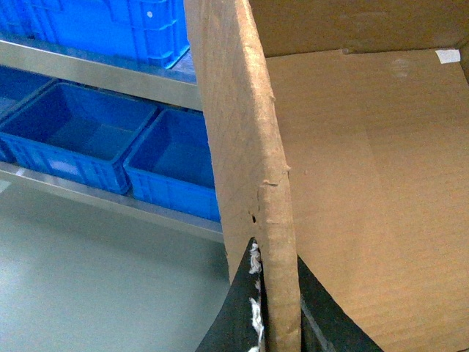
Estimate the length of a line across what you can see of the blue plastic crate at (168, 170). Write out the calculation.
Real size ~ 33.3 cm
Edges: (160, 115), (174, 209)
Apparent size = sqrt((174 - 160)**2 + (209 - 115)**2) = 95 px
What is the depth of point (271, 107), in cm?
7.1
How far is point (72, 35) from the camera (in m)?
0.605
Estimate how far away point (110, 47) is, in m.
0.601
